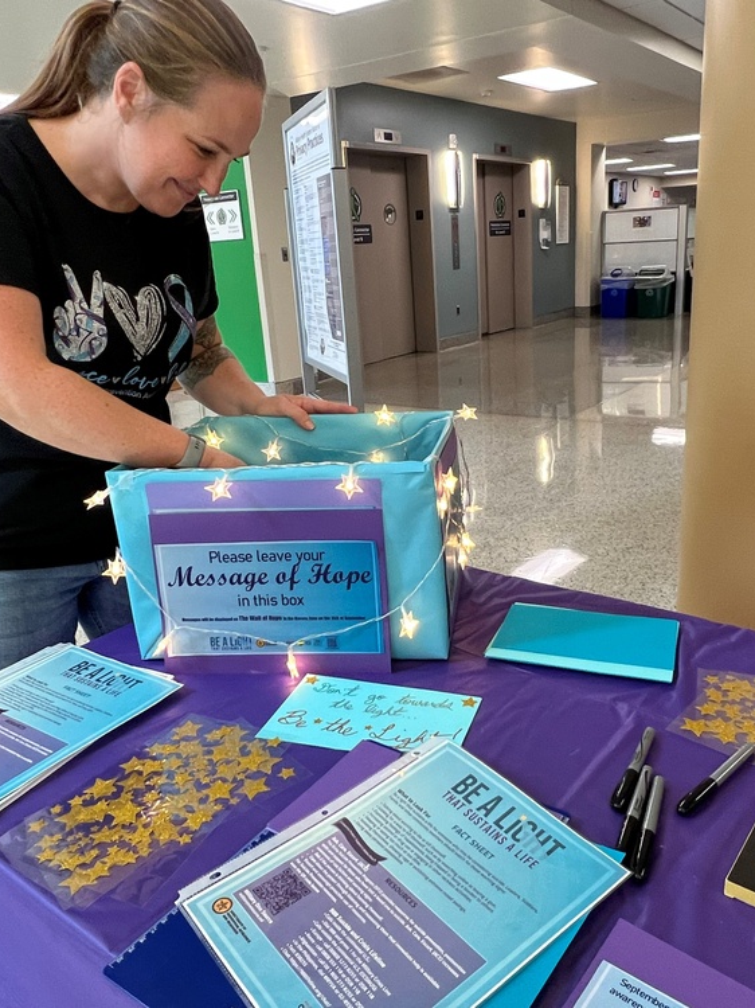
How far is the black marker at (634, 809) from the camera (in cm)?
60.8
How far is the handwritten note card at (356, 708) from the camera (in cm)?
77.5
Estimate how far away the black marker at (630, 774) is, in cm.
65.9
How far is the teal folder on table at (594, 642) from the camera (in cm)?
88.1
